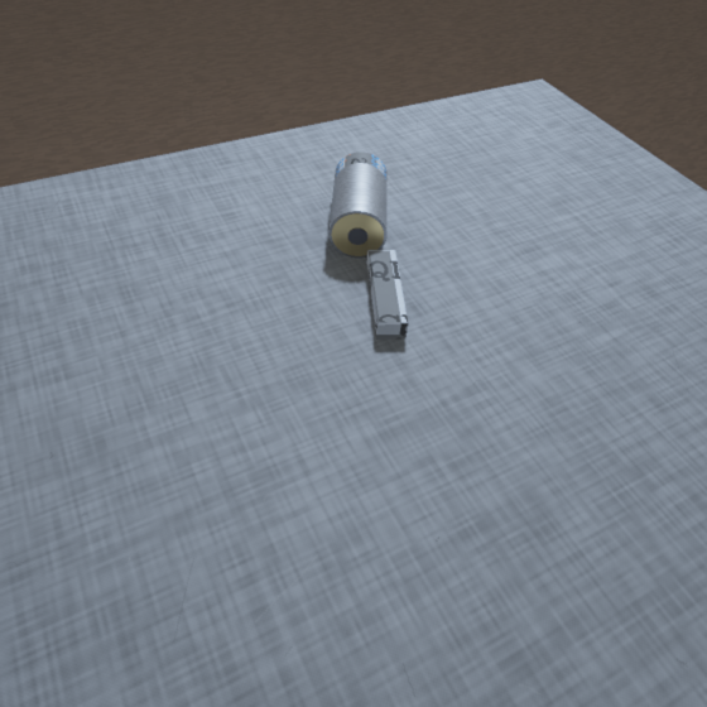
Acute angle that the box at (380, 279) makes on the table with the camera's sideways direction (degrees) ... 86
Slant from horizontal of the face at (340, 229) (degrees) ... 89
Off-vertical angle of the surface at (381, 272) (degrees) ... 90
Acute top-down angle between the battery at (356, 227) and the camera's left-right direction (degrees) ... 88
